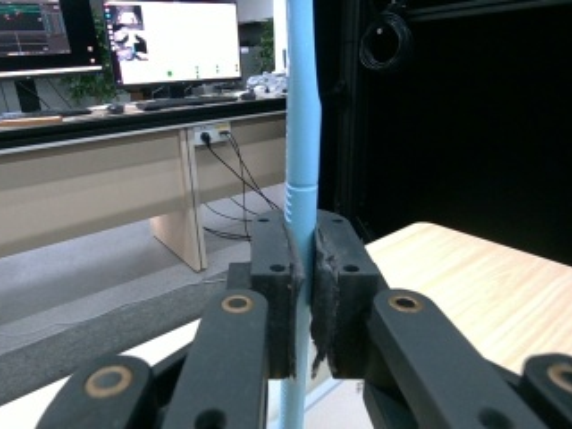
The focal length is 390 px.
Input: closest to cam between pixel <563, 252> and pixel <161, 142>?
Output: pixel <563, 252>
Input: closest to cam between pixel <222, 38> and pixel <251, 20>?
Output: pixel <222, 38>
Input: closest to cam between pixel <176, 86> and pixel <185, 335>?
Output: pixel <185, 335>
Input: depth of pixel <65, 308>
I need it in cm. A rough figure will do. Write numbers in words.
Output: one hundred sixty-five centimetres
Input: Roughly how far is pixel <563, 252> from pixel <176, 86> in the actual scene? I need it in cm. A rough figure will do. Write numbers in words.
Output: one hundred fifty-seven centimetres
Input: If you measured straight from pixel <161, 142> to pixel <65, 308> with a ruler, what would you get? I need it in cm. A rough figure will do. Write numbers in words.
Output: eighty-five centimetres
